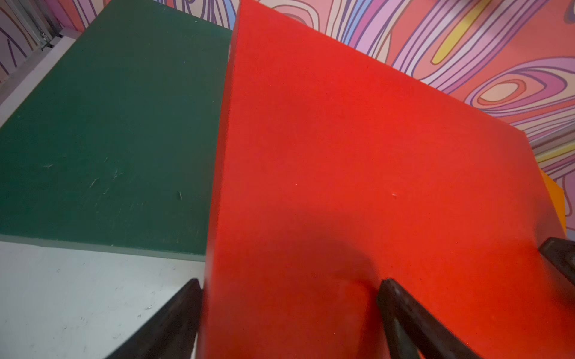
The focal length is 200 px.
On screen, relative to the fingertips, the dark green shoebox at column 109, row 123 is higher.
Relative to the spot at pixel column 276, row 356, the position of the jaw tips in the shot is higher.
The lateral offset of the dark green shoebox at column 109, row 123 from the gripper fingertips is 19.3 cm to the left.
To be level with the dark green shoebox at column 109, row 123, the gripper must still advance 15.6 cm.
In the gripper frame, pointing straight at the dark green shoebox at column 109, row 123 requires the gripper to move up.
